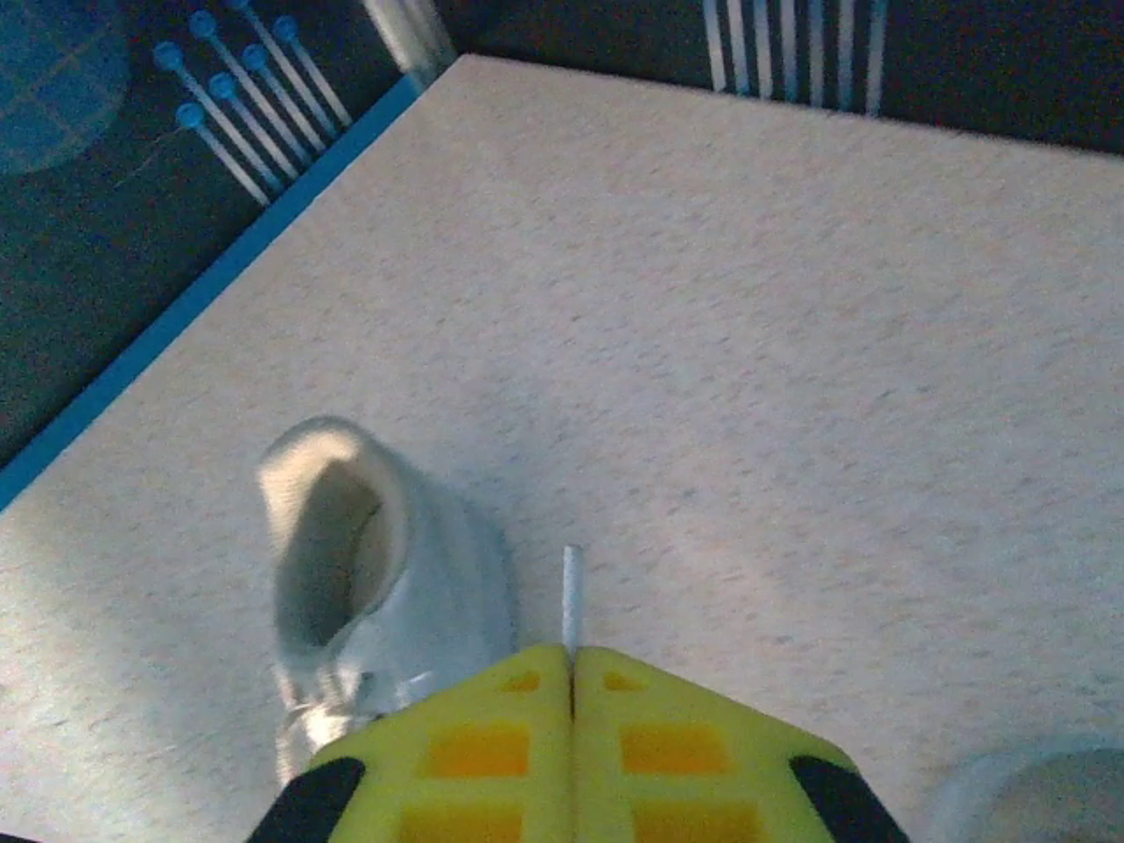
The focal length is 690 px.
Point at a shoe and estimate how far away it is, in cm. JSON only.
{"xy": [392, 583], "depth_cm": 24.3}
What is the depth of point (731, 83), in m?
0.473
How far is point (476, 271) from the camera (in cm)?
46.7
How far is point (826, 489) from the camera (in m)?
0.311
